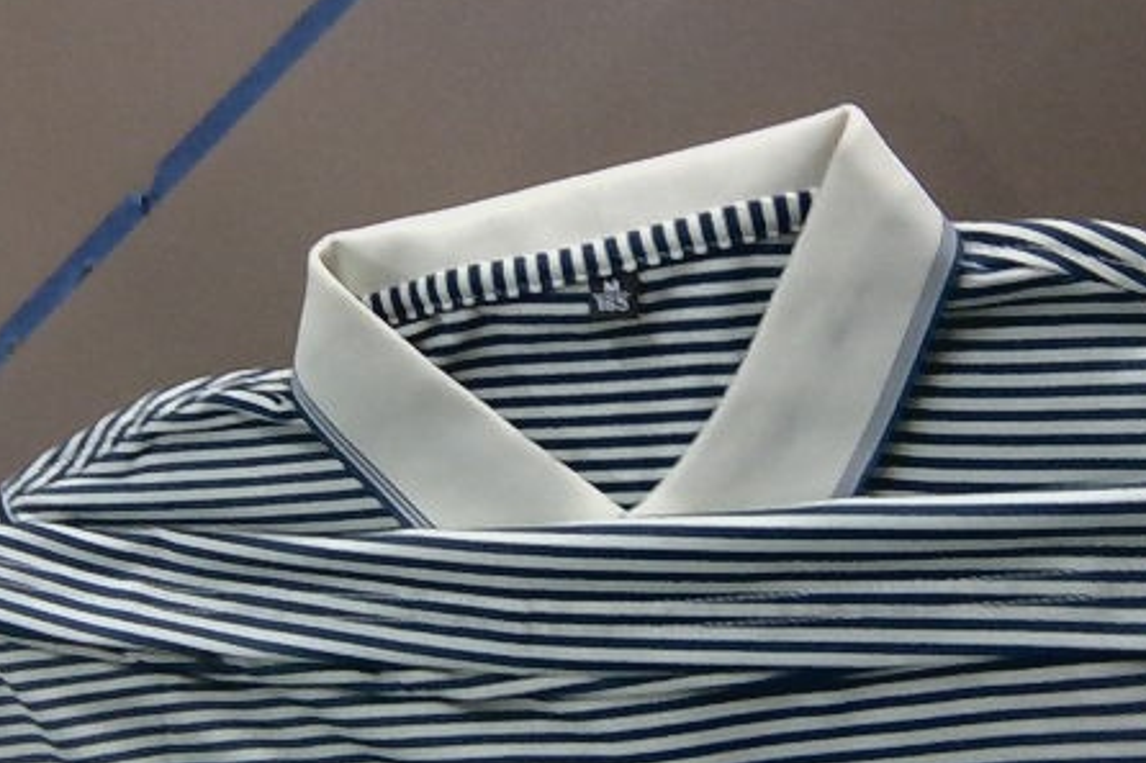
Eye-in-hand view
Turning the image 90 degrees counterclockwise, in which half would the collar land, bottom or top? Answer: Top
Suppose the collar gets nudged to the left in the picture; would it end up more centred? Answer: Yes
